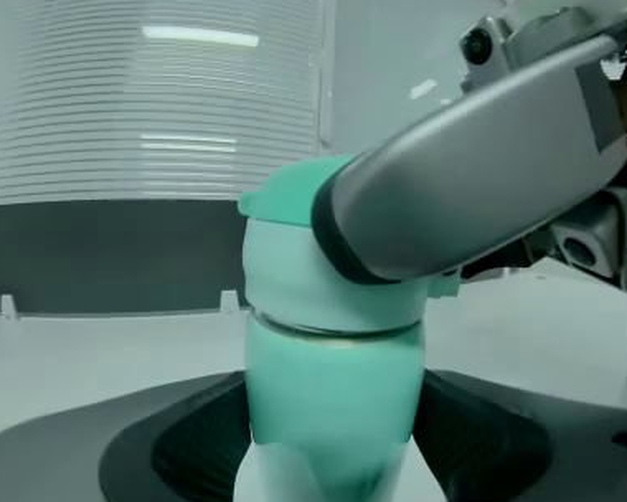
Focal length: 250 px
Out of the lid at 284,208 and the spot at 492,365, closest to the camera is the lid at 284,208.
